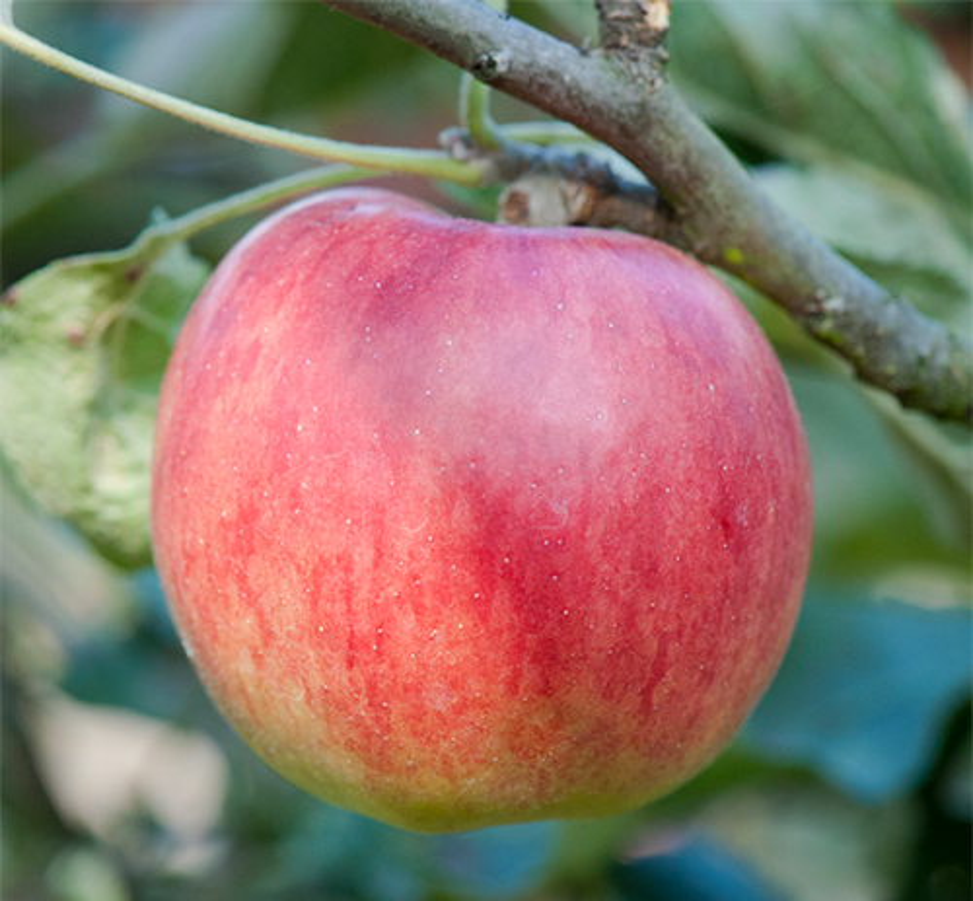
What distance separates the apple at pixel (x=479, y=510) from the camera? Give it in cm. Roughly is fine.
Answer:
~19 cm
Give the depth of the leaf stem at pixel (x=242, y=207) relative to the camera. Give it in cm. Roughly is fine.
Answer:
~22 cm
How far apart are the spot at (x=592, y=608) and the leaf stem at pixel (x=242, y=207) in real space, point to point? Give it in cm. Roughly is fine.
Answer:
~7 cm
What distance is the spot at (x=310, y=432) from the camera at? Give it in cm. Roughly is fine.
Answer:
~19 cm
